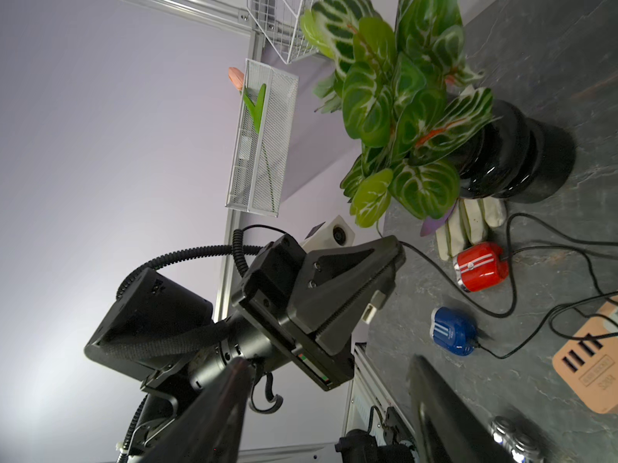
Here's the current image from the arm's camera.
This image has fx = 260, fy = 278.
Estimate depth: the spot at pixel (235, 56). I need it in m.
It's about 0.620 meters away.
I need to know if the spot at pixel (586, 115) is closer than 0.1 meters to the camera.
no
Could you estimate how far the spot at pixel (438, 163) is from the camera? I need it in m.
The spot at pixel (438, 163) sits about 0.172 meters away.
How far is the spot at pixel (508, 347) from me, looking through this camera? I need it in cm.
About 31.5 centimeters.
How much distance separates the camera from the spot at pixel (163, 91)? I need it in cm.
It's roughly 60.2 centimeters from the lens.
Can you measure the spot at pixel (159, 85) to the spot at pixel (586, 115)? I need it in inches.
I get 29.3 inches.
